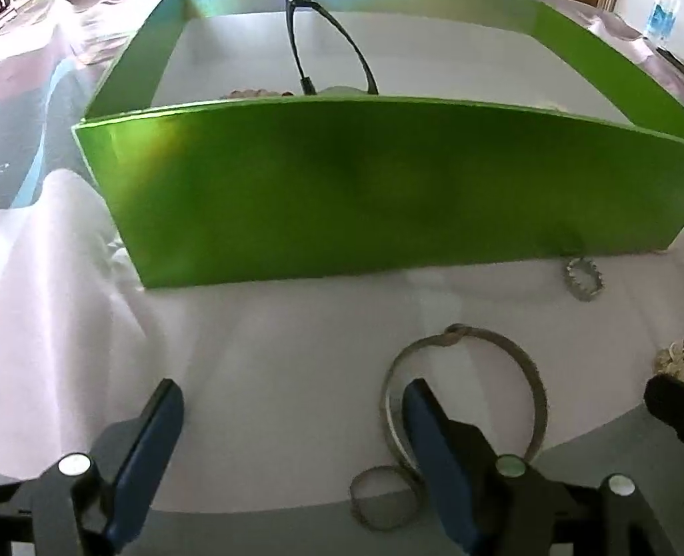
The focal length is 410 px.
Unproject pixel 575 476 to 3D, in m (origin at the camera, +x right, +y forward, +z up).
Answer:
(0.085, 0.115, -0.068)

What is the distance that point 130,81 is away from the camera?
0.123 meters

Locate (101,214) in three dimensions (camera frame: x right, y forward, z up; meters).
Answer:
(-0.103, 0.153, 0.028)

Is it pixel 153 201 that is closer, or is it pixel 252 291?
pixel 153 201

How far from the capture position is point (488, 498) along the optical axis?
7.1 centimetres

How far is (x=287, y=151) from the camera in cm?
10.4

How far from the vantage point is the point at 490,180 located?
4.90 inches

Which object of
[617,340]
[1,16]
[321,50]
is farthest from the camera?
[1,16]

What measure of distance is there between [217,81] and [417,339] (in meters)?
0.206

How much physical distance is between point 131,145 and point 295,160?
0.044 meters

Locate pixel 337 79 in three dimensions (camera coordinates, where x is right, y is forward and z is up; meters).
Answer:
(0.000, 0.245, 0.128)

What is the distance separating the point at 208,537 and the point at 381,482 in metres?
0.053

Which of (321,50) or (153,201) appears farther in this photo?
(321,50)

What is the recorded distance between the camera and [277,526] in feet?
0.327

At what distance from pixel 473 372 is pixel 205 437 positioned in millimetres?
91

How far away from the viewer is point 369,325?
142mm

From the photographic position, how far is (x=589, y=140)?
115 millimetres

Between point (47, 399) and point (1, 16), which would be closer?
point (47, 399)

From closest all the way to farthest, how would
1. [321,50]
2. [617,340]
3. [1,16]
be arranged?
[617,340]
[321,50]
[1,16]

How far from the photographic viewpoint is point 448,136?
0.108m

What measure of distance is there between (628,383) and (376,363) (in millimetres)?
112

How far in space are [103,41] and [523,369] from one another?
425 mm

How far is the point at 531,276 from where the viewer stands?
0.539 ft
